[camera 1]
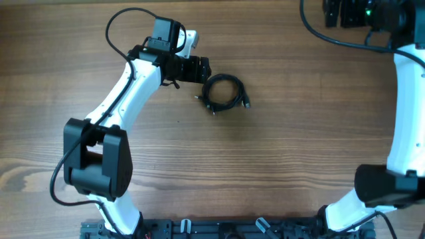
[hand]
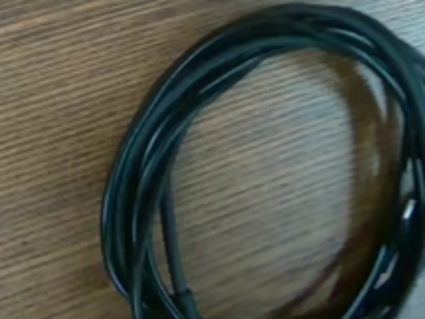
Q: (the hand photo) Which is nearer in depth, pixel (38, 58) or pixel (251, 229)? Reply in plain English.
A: Of pixel (38, 58) and pixel (251, 229), nearest the camera position is pixel (38, 58).
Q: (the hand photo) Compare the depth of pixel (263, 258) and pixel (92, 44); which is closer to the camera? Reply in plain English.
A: Of pixel (263, 258) and pixel (92, 44), the lower depth value goes to pixel (92, 44).
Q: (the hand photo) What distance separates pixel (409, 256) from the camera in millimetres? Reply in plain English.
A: The estimated depth of pixel (409, 256) from the camera is 232mm.
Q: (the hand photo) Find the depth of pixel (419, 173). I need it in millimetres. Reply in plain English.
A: The distance from the camera to pixel (419, 173) comes out to 234mm.
